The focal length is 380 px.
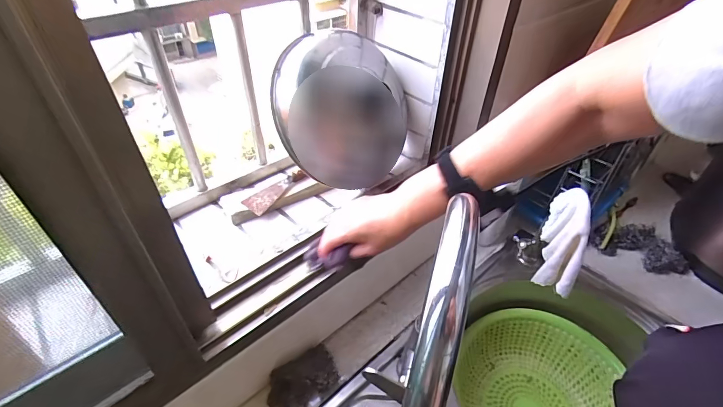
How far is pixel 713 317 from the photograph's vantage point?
646 mm

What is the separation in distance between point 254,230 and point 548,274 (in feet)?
1.49

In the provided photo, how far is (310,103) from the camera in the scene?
1.912 feet

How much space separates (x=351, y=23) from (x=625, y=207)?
704 millimetres

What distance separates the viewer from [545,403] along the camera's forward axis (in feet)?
2.36

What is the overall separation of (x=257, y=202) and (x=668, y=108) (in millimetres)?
513

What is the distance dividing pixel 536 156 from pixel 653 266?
0.51 metres

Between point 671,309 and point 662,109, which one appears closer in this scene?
point 662,109

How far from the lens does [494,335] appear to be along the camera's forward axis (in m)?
0.75

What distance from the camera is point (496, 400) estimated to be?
0.72 meters

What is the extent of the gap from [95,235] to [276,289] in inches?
10.85

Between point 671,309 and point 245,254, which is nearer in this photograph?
point 245,254

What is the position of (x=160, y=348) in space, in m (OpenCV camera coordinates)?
(-0.186, 0.134, 0.351)

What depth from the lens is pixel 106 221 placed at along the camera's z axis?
0.822 ft

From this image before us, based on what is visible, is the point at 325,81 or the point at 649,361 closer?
the point at 649,361

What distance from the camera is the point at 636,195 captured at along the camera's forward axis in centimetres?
85.4

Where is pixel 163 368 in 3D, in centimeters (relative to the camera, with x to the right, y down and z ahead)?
(-19.3, 16.0, 36.8)

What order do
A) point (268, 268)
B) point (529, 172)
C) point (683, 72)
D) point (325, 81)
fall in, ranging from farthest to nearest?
point (325, 81), point (268, 268), point (529, 172), point (683, 72)

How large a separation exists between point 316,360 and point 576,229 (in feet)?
1.33

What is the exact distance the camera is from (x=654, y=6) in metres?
0.52

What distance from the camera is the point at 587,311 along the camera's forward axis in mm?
718

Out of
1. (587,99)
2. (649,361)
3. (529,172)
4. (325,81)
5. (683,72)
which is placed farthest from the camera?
(325,81)

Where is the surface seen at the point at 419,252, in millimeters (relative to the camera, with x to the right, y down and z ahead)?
(108, 92, 704)
